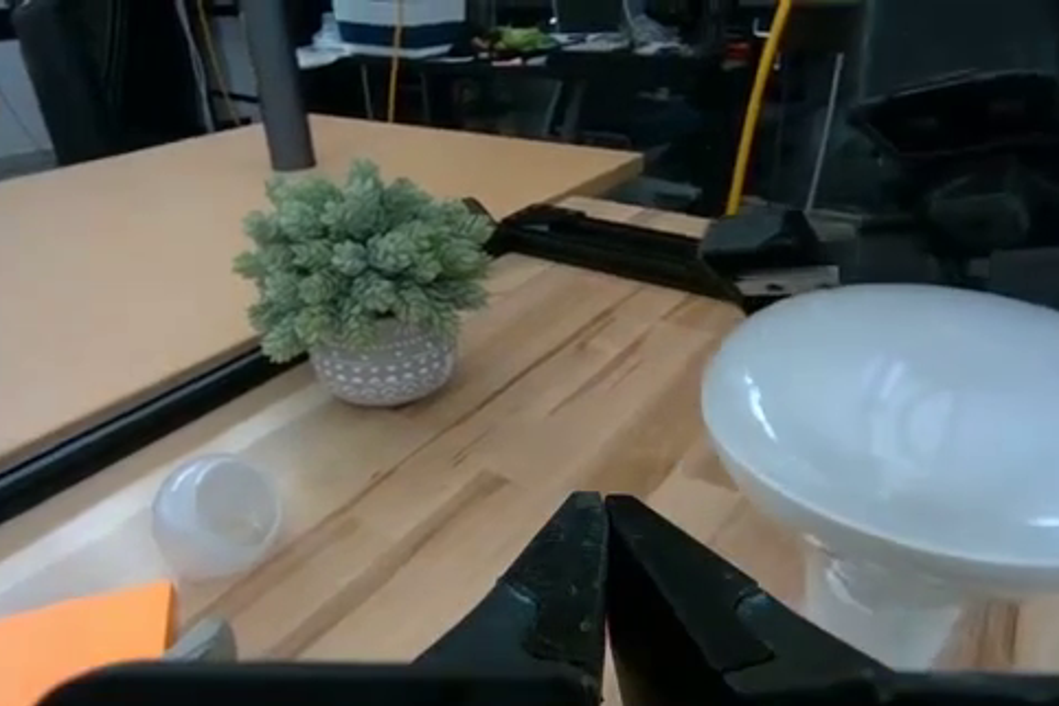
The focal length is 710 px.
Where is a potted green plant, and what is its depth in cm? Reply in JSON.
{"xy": [367, 259], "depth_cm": 38.1}
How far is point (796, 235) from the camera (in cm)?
24.3
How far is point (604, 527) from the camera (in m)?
0.090
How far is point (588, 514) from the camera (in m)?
0.096
